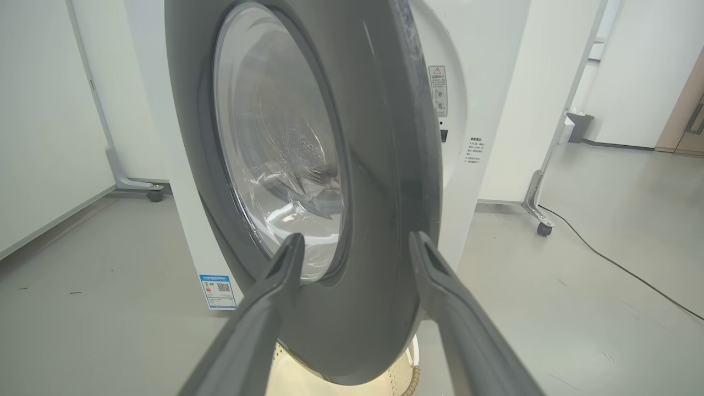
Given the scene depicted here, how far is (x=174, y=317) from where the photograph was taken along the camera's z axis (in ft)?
1.89

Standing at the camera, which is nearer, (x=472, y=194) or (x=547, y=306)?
(x=472, y=194)

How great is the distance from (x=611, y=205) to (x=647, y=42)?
183.4 cm

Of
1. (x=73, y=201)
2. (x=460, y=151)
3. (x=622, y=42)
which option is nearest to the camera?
(x=460, y=151)

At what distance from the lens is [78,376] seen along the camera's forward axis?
0.44 meters

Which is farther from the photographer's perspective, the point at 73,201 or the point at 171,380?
the point at 73,201

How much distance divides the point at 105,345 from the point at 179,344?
13.3 cm

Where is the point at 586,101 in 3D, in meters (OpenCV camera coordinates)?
(2.034, -0.946, 2.270)

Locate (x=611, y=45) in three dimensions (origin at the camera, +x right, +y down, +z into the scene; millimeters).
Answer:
(2088, -1333, 2055)

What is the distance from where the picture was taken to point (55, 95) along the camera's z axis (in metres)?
0.72

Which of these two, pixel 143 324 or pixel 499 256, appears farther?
pixel 499 256

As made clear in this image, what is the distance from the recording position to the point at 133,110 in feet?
2.94

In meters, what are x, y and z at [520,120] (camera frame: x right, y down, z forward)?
(0.584, -0.313, 0.928)

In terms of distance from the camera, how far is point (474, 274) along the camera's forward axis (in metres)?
0.81

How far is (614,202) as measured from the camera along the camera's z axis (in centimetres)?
132.7

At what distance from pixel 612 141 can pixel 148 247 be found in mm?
3437

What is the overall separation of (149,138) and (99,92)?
19.8 cm

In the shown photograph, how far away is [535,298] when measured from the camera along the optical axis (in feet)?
2.40

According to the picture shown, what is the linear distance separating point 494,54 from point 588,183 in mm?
1656

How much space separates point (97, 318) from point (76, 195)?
0.56 m

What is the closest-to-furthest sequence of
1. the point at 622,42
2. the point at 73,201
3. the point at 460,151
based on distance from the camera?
the point at 460,151 → the point at 73,201 → the point at 622,42

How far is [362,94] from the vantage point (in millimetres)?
118

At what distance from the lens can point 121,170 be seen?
39.40 inches
